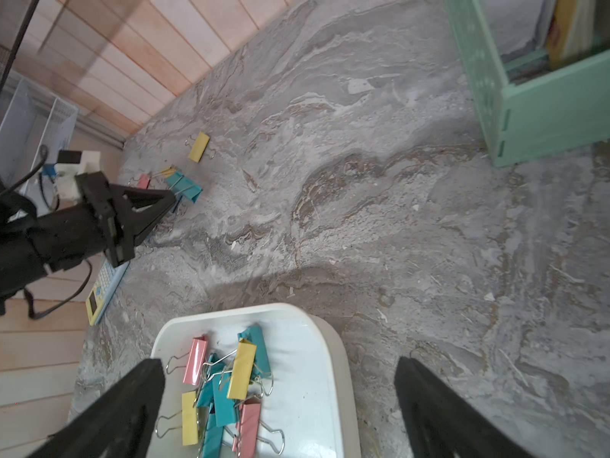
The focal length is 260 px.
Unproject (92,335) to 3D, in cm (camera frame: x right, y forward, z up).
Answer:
(-48.5, 54.0, -22.6)

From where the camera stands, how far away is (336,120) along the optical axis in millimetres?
329

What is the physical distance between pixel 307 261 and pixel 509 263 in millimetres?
179

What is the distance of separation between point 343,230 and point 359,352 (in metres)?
0.114

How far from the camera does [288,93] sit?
0.390 meters

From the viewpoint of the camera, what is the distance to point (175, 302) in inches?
16.24

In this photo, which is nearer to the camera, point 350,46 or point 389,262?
point 389,262

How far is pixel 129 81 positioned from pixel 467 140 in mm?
747

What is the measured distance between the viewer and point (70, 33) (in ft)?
1.632

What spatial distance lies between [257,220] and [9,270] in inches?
10.20

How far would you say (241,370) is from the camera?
0.270 meters

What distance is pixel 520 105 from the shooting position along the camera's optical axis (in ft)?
0.531

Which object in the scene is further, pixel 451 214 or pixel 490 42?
pixel 451 214

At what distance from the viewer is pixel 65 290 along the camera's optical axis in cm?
61.5

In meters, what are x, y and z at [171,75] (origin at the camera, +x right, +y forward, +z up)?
(-0.328, 0.594, 0.351)

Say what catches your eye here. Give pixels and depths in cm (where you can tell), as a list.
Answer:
- yellow-and-blue calculator (101, 293): 53.2 cm
- pink clip (144, 181)

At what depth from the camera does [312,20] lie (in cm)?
40.1

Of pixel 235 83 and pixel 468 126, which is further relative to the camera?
pixel 235 83
